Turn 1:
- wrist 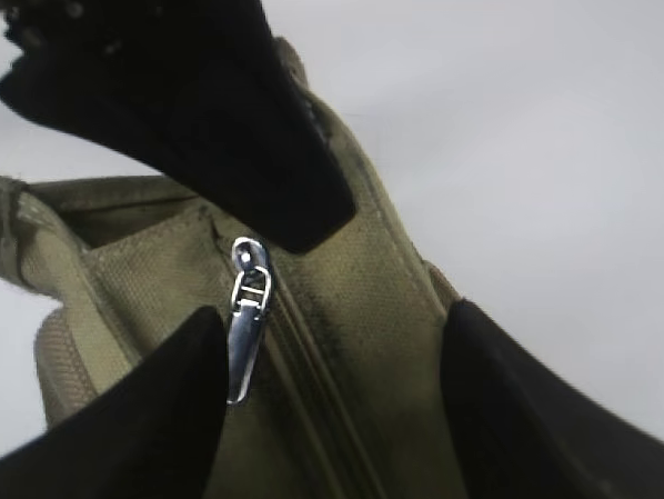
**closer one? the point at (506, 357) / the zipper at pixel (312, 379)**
The point at (506, 357)

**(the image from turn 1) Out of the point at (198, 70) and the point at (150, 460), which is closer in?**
The point at (150, 460)

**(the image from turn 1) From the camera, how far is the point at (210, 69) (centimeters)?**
10.3 cm

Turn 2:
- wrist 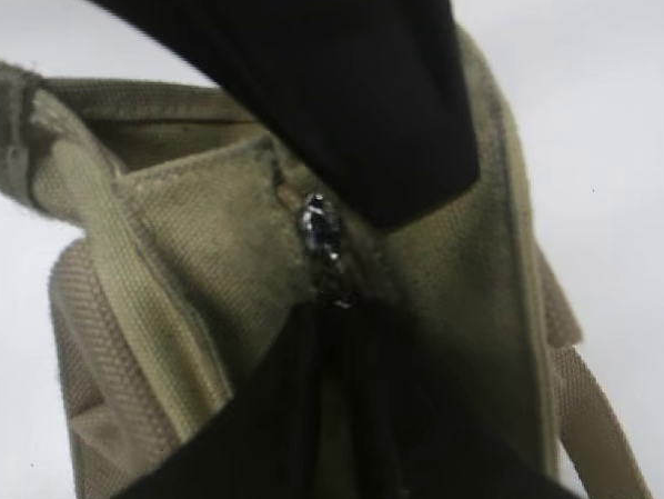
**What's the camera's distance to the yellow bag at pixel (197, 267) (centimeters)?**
11.4 cm

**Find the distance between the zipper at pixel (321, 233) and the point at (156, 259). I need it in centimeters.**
3.4 cm

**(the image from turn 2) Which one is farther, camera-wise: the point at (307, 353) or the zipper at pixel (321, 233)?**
The zipper at pixel (321, 233)

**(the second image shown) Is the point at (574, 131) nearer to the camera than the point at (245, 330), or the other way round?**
The point at (245, 330)

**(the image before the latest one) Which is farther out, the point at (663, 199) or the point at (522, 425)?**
The point at (663, 199)

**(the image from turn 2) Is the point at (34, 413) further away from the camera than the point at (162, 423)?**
Yes

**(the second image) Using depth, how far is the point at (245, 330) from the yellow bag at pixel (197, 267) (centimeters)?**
1.7 cm

